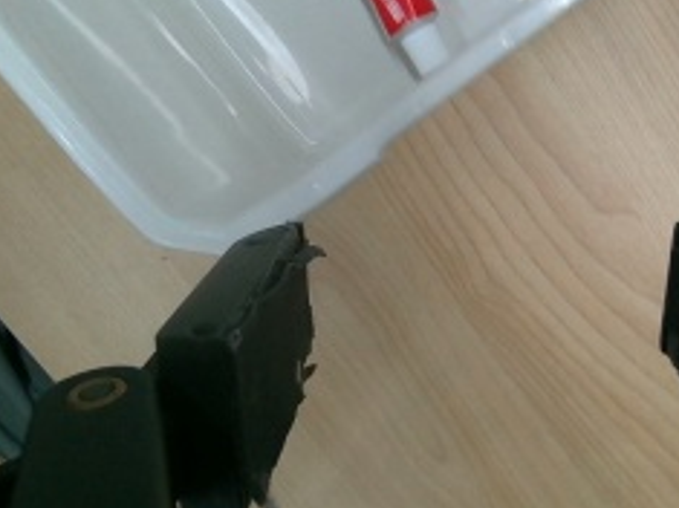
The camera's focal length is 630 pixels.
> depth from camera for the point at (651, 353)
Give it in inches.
I'd estimate 10.2 in.
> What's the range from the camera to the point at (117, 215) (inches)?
It's about 11.2 in away.
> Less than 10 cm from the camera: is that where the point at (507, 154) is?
No.
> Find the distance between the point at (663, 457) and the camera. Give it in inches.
Its depth is about 10.6 in.
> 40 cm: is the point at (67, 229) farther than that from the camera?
No.
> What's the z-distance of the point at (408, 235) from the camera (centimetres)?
I'd say 26.5 cm.
